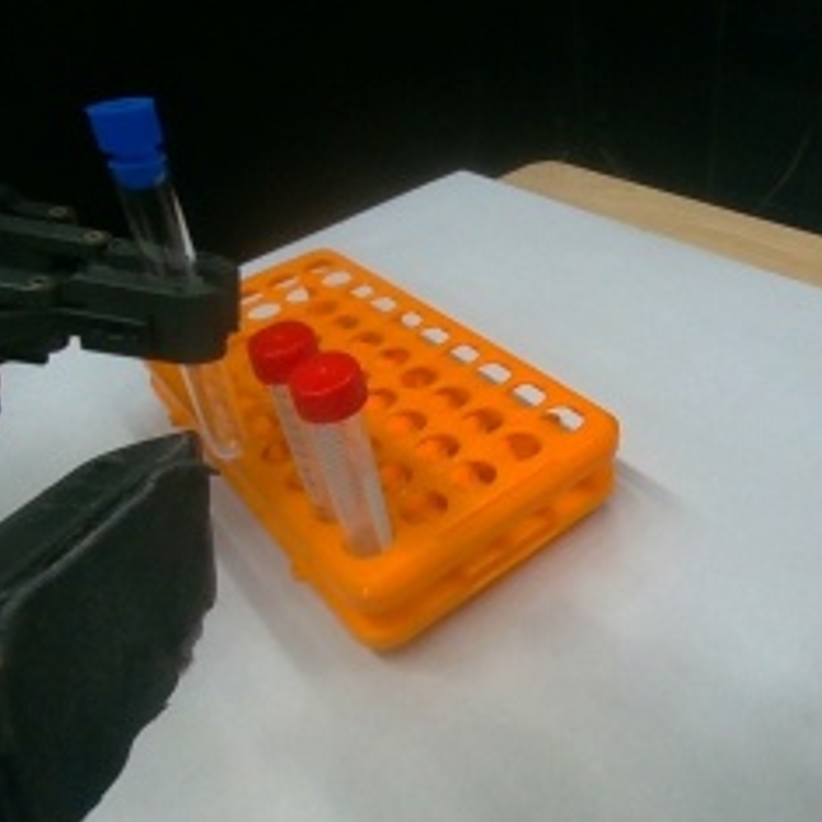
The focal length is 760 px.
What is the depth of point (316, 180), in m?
1.220
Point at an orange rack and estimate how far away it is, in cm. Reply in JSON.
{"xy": [494, 445], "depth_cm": 29.2}
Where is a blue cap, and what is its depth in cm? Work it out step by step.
Pixel: (124, 117)
Opposite edges: (103, 151), (163, 133)
Apparent size = √((163 − 103)² + (151 − 133)²) = 63 px
Actual size ≈ 1.6 cm
Distance from the camera = focal length × actual size ÷ apparent size = 760 × 1.6 ÷ 63 = 19.3 cm
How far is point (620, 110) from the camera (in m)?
1.563
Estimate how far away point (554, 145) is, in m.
1.630
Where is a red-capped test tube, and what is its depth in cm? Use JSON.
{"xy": [327, 383], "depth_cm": 20.8}
